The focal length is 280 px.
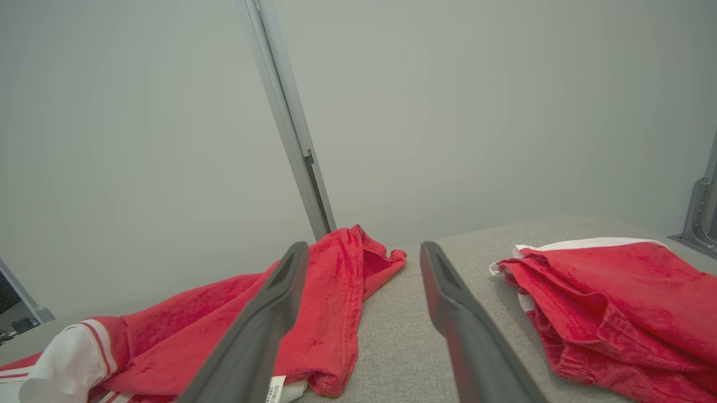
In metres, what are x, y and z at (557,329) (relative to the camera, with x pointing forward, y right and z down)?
(0.180, 0.131, 0.070)

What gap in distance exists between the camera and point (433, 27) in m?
0.560

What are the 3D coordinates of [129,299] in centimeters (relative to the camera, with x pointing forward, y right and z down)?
(85.5, -71.9, 23.8)

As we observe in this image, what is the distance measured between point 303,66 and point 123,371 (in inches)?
23.64

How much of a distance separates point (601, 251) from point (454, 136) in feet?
1.483

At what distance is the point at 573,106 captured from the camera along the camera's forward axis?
0.605 metres

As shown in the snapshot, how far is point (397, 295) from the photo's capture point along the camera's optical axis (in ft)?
1.006

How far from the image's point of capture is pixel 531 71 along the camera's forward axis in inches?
22.94

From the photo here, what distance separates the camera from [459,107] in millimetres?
618

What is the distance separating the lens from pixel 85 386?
0.217 meters

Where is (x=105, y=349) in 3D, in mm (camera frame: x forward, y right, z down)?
(232, -220, 109)

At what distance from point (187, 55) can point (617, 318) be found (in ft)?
2.640

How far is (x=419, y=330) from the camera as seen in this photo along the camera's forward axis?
0.825 feet

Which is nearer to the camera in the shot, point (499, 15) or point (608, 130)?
point (499, 15)

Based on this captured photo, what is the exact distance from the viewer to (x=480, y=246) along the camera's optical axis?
1.218ft

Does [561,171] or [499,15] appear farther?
[561,171]

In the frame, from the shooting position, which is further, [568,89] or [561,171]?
[561,171]

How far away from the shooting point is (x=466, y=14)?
54.9 cm

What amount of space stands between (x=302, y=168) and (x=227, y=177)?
0.192m

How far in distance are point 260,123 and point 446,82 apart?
43.1 centimetres

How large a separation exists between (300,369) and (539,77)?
71.8cm
